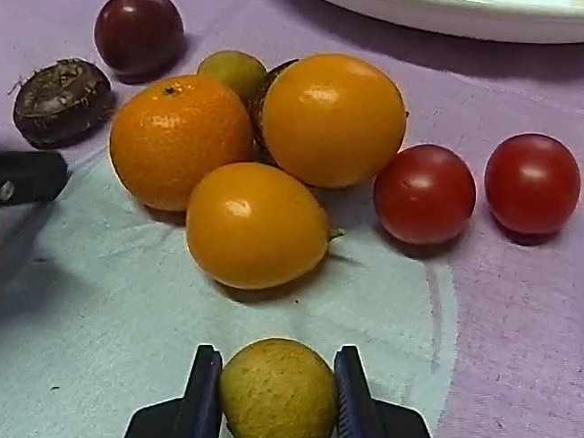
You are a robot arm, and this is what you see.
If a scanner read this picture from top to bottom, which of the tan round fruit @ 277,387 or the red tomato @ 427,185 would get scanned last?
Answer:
the tan round fruit
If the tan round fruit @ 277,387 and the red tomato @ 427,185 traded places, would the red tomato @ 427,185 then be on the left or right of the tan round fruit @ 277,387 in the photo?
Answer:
left
